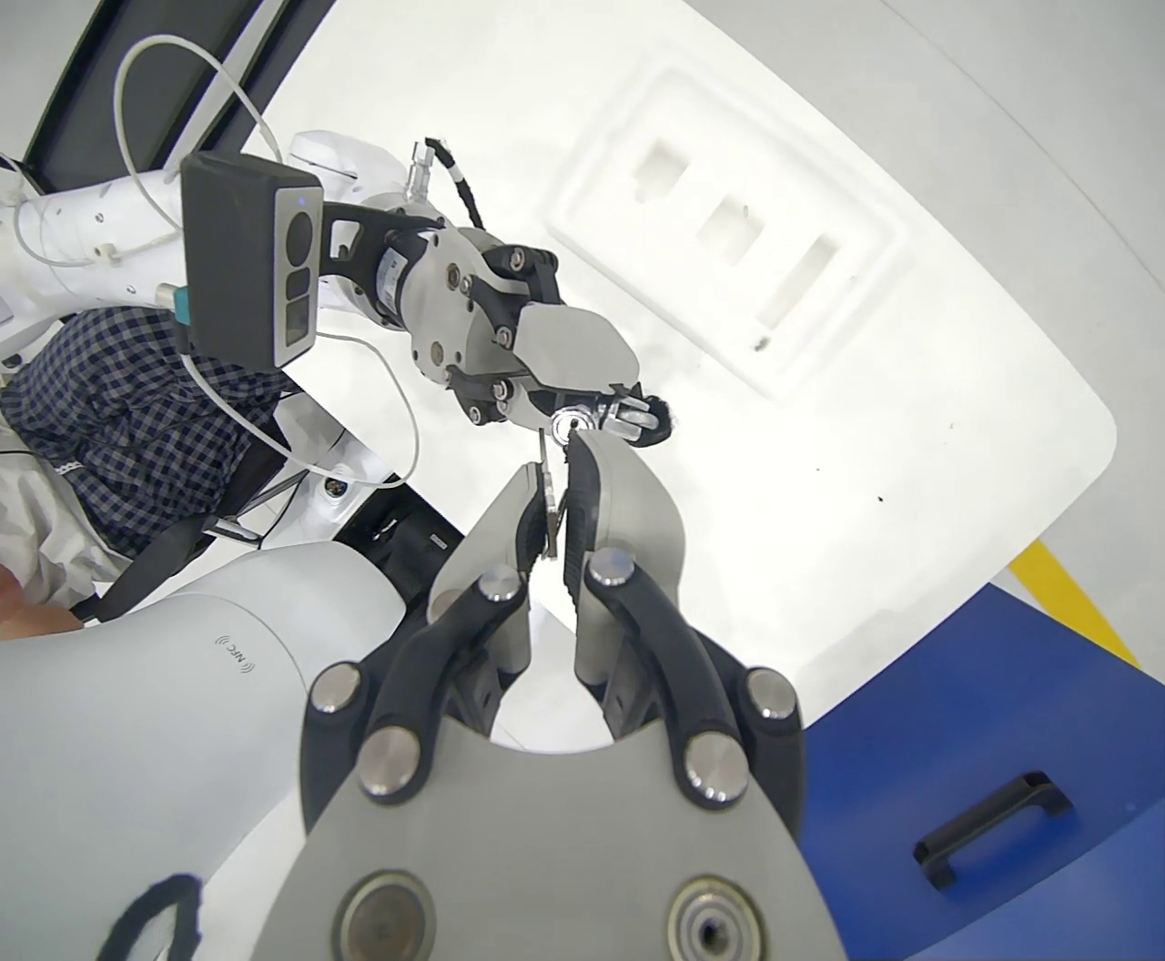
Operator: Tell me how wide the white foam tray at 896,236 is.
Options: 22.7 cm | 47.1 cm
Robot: 22.7 cm
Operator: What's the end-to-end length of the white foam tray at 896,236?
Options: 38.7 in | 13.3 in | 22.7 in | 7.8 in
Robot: 13.3 in
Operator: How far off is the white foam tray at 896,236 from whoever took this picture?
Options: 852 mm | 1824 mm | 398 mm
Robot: 398 mm
